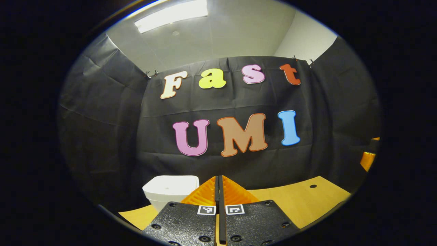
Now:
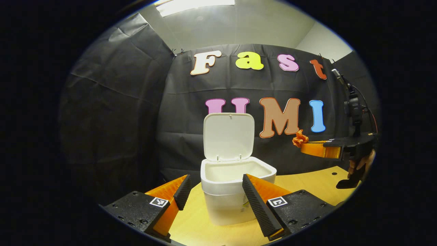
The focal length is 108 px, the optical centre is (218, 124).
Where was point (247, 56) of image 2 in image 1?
[210, 74]
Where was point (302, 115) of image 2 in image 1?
[270, 129]
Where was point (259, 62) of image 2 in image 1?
[222, 79]
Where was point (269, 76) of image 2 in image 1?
[231, 93]
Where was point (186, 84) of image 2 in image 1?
[157, 108]
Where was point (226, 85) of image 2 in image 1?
[189, 108]
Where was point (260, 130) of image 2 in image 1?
[222, 149]
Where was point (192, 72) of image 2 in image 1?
[161, 96]
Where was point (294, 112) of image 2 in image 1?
[258, 128]
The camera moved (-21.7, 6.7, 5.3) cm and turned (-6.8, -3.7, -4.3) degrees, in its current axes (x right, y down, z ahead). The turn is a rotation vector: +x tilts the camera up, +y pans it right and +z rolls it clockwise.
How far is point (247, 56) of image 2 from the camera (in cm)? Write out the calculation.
In image 1: (210, 74)
Lens distortion: too large to triangulate
Depth by eye ≈ 72.0 cm
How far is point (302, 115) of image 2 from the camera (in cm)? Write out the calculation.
In image 1: (270, 129)
Lens distortion: too large to triangulate
Depth by eye ≈ 60.8 cm
